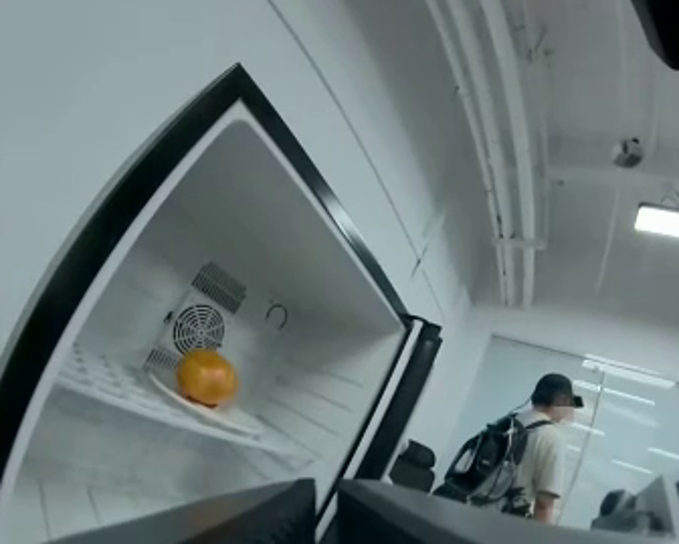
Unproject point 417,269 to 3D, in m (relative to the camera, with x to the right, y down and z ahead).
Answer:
(0.508, -0.021, 1.984)

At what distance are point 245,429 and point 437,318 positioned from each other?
224.4 centimetres

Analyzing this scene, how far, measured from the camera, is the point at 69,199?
1.926ft

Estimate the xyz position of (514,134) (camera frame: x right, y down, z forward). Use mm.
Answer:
(968, -801, 1575)

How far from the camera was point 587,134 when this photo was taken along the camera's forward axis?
195.7 centimetres

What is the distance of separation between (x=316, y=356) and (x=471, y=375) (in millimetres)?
2753

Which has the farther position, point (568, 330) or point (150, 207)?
point (568, 330)

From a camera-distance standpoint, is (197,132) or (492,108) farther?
(492,108)

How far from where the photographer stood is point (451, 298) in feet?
8.34

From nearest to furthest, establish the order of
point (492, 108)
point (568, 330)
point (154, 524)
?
point (154, 524) < point (492, 108) < point (568, 330)

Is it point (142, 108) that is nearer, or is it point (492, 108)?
point (142, 108)

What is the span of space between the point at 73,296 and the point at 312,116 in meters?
1.22

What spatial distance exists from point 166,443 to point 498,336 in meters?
3.14

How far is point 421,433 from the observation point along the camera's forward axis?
7.937 feet

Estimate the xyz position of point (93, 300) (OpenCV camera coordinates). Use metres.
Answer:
(-0.149, 0.011, 0.155)

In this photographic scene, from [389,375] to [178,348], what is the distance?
1.013 feet

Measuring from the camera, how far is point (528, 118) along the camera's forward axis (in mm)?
1800

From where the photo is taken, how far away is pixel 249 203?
32.3 centimetres

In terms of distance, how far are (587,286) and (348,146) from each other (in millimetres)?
2828

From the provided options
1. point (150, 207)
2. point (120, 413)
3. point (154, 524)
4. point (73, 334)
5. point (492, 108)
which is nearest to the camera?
point (154, 524)

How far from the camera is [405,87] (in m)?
1.64

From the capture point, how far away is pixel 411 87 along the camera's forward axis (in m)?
1.69

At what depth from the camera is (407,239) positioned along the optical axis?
1831mm
